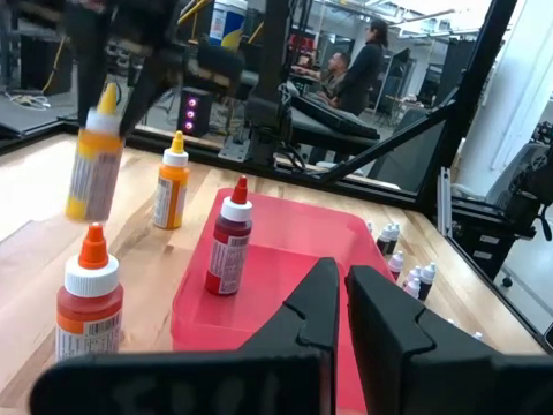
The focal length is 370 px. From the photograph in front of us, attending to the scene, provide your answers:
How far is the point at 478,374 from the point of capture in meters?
0.039

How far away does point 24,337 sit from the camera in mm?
308

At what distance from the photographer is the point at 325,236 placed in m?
0.509

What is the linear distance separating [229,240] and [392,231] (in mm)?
289

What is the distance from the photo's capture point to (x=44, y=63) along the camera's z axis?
146.80 inches

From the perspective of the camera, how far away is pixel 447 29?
12.449 feet

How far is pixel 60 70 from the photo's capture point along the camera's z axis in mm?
3836

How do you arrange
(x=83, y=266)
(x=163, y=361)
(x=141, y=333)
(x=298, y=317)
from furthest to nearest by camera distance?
(x=141, y=333) > (x=83, y=266) > (x=298, y=317) > (x=163, y=361)

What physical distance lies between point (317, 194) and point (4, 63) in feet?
13.443

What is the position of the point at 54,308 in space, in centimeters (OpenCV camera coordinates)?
(-19.3, 8.9, 34.4)

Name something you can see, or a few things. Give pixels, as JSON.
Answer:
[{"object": "person", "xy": [358, 67]}]

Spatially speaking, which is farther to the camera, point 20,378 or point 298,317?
point 20,378

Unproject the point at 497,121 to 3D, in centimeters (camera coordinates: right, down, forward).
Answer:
(230.3, -89.8, 367.4)

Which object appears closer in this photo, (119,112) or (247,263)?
(119,112)

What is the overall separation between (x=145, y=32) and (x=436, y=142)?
70.2 centimetres

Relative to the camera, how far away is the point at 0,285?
1.168 feet

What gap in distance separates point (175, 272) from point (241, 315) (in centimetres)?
9.7

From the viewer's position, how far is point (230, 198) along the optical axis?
364 mm
